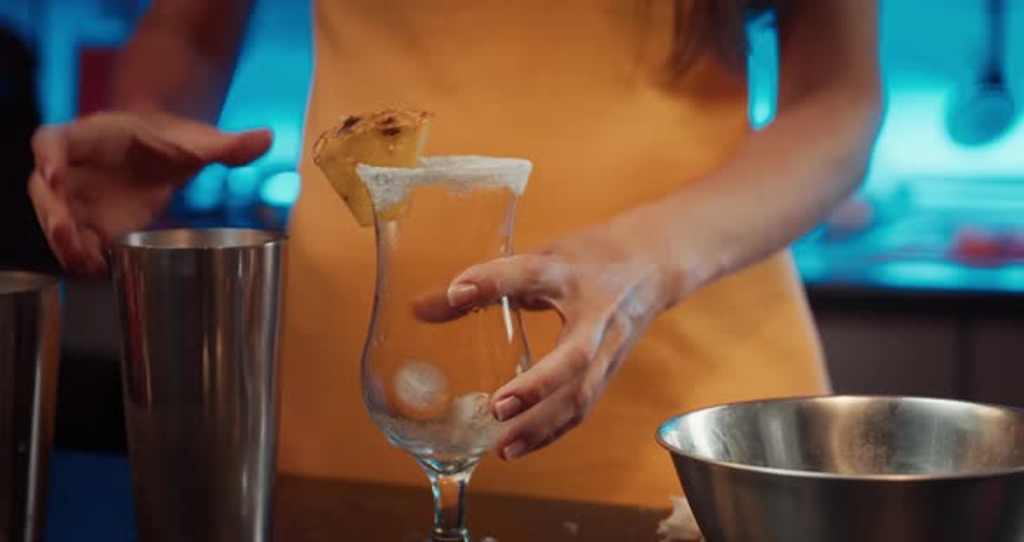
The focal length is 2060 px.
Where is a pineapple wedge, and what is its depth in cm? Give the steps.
Position in the image: (370, 150)
Edge pixels: (332, 185), (424, 112)
Size in pixels = √((424 − 332)² + (185 − 112)²) = 117 px
Real size ≈ 5.4 cm
Distance from the camera = focal length × real size / size in pixels = 2060 × 5.4 / 117 = 95.1 cm
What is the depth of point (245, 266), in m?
0.94
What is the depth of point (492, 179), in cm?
91.5
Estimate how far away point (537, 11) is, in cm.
124.7
